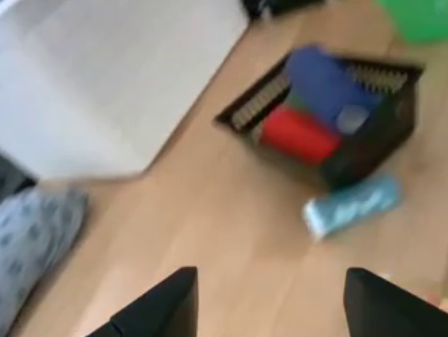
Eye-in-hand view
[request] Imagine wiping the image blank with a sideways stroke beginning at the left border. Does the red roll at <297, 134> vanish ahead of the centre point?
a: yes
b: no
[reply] b: no
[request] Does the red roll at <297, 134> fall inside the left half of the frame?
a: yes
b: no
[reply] b: no
